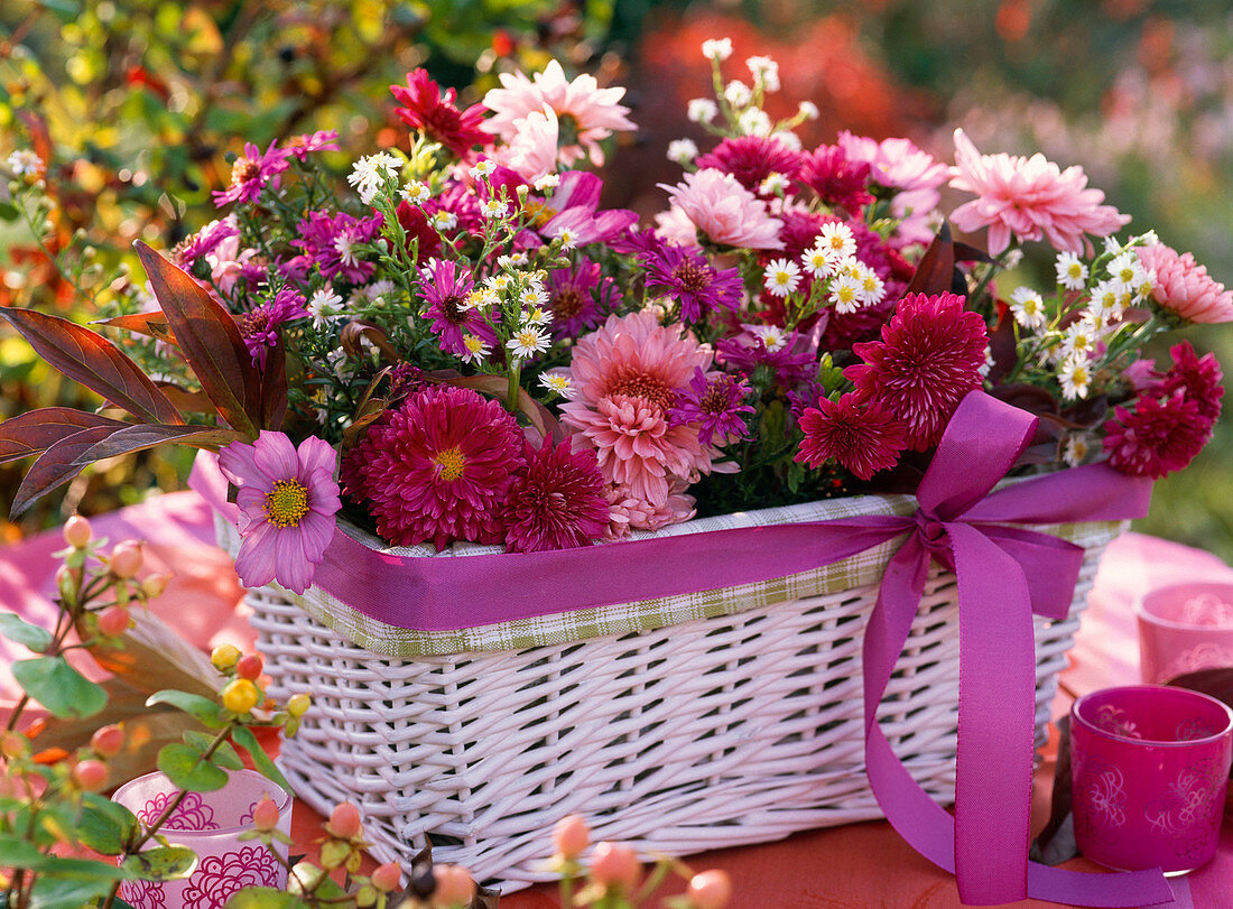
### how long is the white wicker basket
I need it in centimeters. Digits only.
36.7

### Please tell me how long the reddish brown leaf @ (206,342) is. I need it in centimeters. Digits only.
10.1

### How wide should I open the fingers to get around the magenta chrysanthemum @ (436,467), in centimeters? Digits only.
7.6

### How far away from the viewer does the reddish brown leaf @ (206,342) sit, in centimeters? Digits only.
73.8

